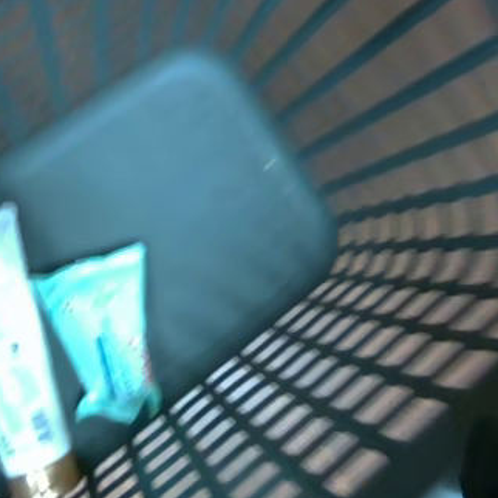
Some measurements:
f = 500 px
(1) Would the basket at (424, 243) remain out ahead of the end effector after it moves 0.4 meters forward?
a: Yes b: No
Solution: b
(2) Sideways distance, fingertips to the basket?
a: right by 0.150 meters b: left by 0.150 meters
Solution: a
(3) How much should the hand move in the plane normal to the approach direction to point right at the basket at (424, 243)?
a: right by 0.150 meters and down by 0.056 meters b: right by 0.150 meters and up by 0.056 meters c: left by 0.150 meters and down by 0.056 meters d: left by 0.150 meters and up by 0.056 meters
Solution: a
